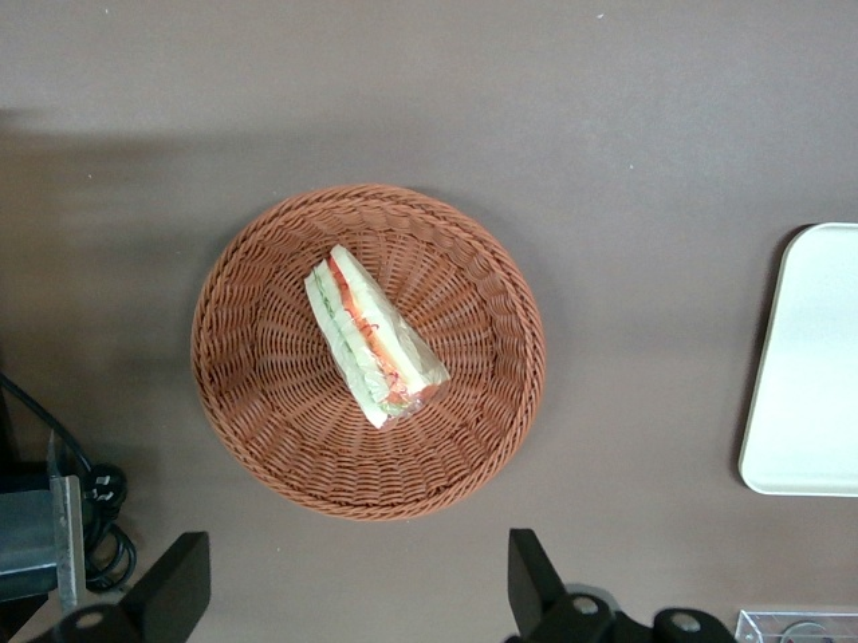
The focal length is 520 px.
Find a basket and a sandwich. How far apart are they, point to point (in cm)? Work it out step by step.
Basket: pixel (243, 403), depth ≈ 46.4 cm
Sandwich: pixel (369, 336), depth ≈ 38.1 cm
Offset in the image plane ≈ 13.8 cm
Depth offset = 46.4 - 38.1 = 8.3 cm
Total distance = √(offset in the image plane² + depth offset²) = √(13.8² + 8.3²) = 16.1 cm
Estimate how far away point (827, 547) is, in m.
0.534
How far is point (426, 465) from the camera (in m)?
0.484
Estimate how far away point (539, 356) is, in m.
0.428
